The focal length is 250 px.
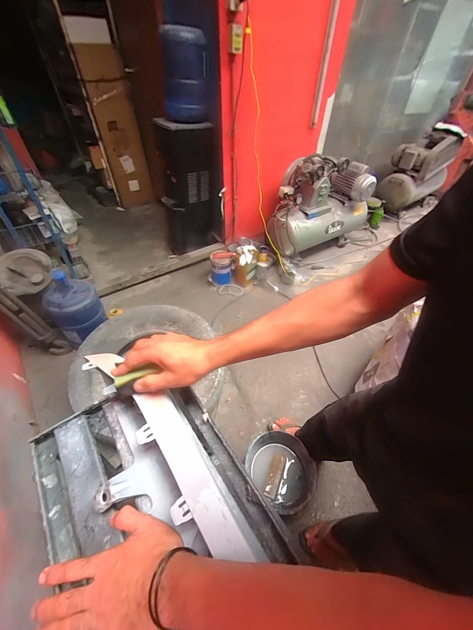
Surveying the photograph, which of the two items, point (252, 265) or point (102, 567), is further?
point (252, 265)

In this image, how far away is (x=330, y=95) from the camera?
184.0 centimetres

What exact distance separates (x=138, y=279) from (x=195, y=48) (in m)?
1.404

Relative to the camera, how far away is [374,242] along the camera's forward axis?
8.354 ft

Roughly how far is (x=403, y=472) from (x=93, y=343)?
1393mm

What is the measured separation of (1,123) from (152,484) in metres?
1.864

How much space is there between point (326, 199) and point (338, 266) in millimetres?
585

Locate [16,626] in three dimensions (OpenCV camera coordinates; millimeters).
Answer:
(-544, 773, 625)

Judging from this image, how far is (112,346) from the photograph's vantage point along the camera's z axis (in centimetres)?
138.2

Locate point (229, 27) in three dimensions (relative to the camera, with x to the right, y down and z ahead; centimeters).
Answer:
(-3.0, -133.2, 116.6)

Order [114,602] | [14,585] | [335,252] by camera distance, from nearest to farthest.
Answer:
[114,602] → [14,585] → [335,252]

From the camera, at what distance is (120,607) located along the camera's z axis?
0.286 meters

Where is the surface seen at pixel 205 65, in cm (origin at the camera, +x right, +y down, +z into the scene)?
(-17.0, -135.8, 137.1)

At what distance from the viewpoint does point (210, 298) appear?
1961mm

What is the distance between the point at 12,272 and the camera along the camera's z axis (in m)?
1.332

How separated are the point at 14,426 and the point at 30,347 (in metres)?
0.606

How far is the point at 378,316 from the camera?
356mm

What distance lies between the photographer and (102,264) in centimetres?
221.3

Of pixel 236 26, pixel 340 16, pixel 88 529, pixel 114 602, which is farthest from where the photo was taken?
pixel 340 16

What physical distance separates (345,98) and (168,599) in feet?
9.258

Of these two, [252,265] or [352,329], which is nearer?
[352,329]

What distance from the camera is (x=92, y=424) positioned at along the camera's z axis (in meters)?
0.482

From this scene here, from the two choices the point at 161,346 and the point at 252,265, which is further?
the point at 252,265
